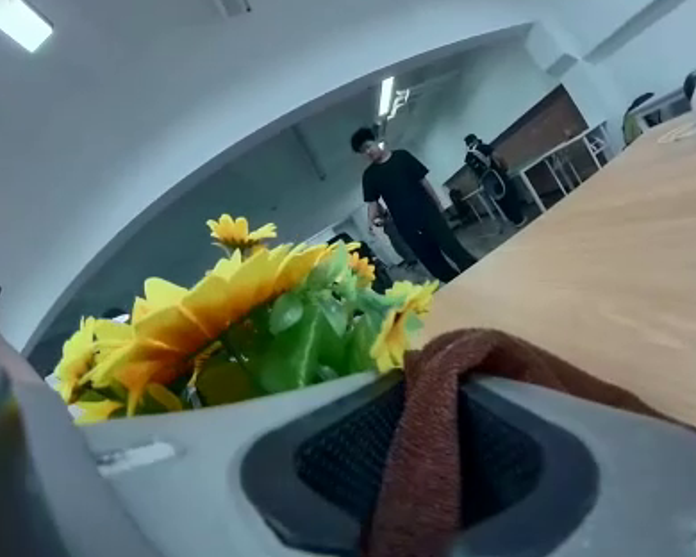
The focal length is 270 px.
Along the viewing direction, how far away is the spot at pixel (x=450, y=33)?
1.7 m
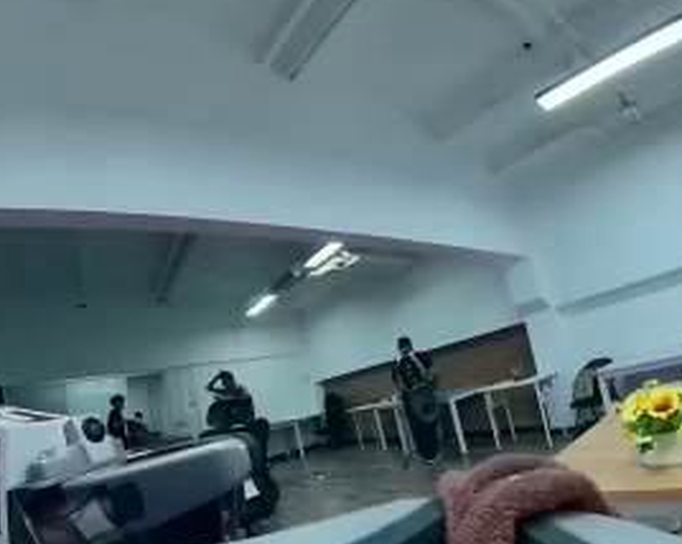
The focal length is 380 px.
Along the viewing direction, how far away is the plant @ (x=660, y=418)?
0.5 m
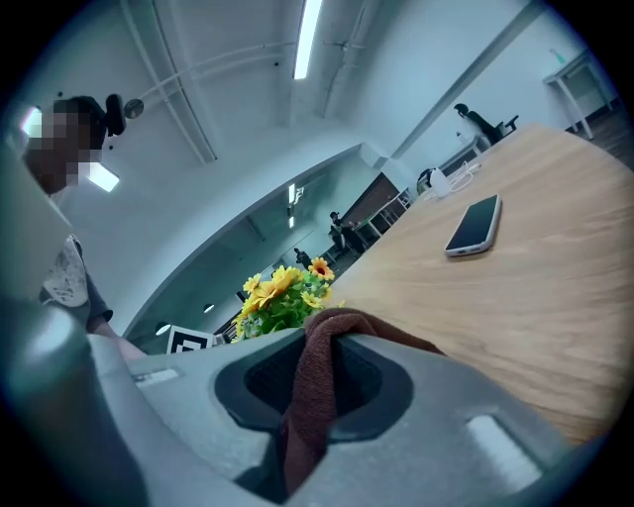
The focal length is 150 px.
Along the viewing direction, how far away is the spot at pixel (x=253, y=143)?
2.3 m
